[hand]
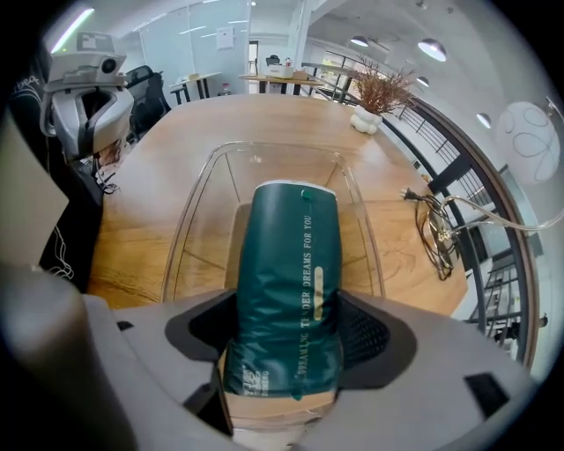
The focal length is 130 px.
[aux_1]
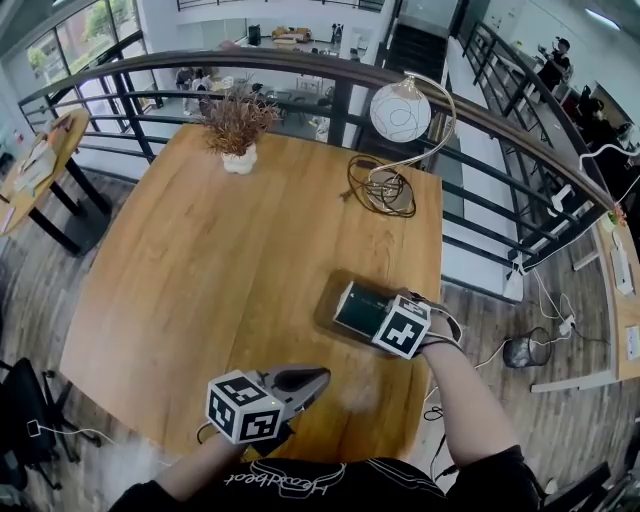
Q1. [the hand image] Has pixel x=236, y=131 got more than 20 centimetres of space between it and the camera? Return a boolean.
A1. true

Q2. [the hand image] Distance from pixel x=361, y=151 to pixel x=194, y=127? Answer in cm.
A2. 53.8 centimetres

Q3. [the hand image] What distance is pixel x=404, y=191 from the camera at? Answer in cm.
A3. 28.2 centimetres

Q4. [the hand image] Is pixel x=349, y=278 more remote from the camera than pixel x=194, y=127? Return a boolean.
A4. false

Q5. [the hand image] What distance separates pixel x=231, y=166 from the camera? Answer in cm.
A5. 25.0 centimetres

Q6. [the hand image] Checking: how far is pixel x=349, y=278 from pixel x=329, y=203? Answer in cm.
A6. 13.2 centimetres

